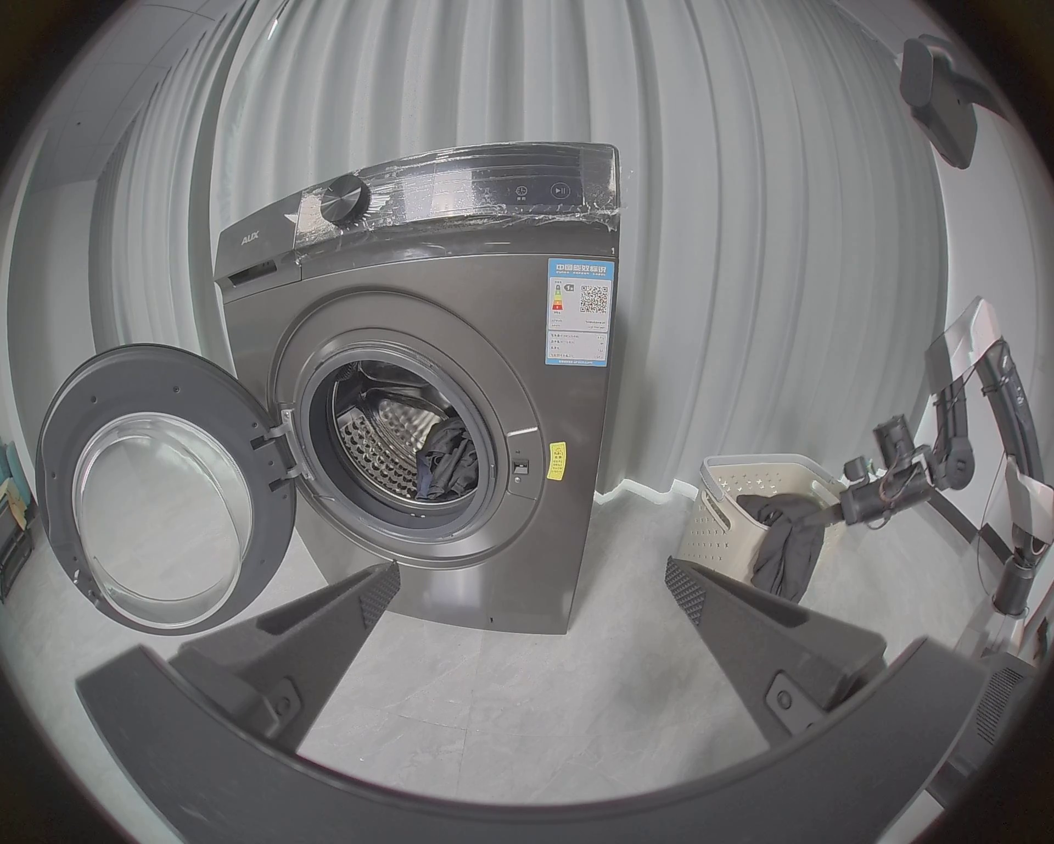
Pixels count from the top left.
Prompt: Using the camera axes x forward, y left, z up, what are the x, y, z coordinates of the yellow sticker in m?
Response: (0.349, -0.039, -0.050)

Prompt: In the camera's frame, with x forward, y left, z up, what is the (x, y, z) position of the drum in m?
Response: (0.695, 0.388, -0.050)

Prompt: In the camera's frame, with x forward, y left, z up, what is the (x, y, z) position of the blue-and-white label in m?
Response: (0.277, -0.053, 0.109)

